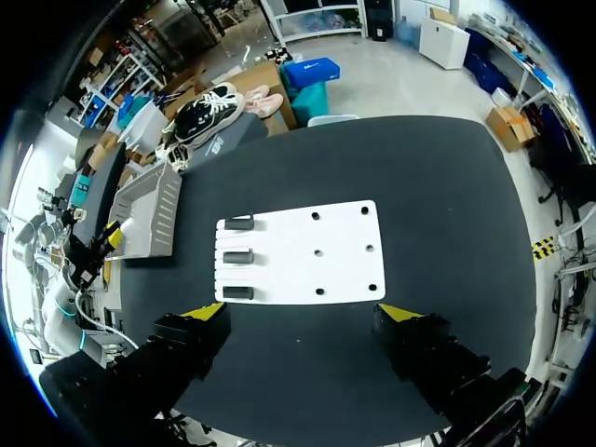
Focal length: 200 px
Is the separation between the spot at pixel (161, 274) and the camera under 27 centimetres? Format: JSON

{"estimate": false}

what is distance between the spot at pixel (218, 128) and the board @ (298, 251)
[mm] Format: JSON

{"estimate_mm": 600}

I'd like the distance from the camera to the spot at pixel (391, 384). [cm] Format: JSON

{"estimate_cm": 23.5}

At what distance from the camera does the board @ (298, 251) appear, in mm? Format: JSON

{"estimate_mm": 318}

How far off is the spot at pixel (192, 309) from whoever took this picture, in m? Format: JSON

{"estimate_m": 0.352}

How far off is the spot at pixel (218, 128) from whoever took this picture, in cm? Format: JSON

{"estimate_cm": 61.0}

